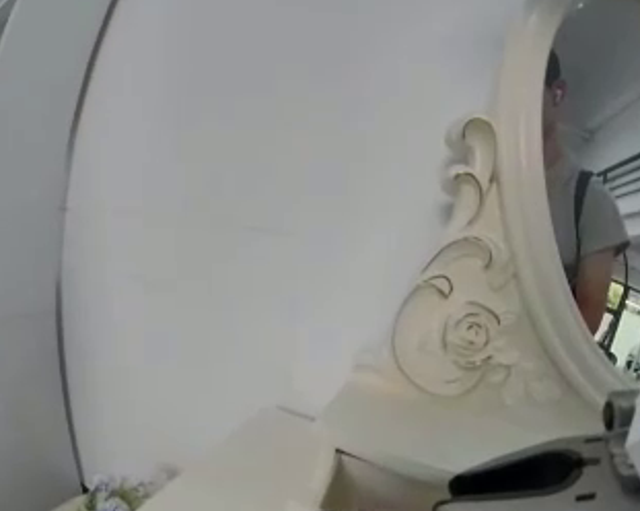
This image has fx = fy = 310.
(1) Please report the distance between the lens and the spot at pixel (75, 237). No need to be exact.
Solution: 69 cm
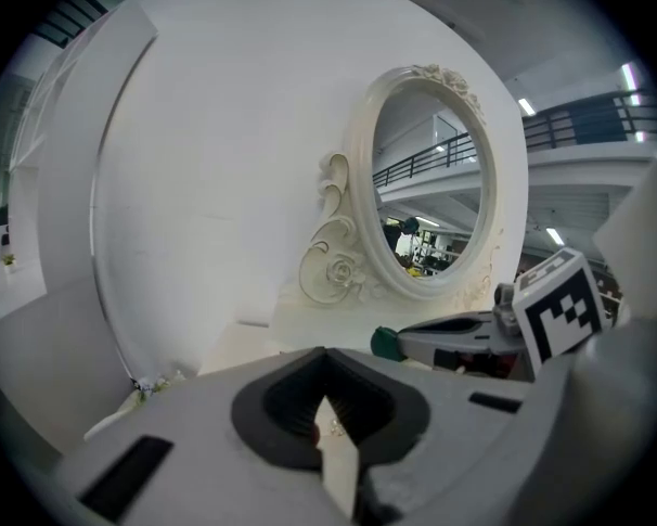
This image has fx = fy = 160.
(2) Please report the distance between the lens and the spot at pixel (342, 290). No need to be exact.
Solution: 35 cm
